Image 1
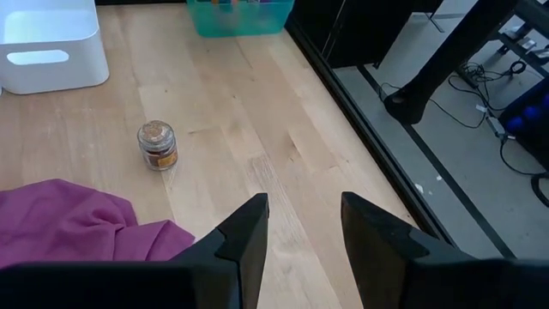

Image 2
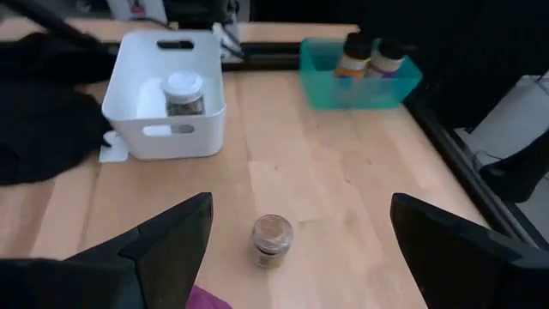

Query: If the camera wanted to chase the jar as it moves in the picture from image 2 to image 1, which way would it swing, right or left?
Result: left
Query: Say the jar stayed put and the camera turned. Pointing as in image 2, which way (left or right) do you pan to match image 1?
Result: right
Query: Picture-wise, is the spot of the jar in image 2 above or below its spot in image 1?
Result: below
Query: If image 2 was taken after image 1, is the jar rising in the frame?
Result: no
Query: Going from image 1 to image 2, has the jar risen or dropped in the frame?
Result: dropped
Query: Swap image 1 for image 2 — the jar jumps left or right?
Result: right
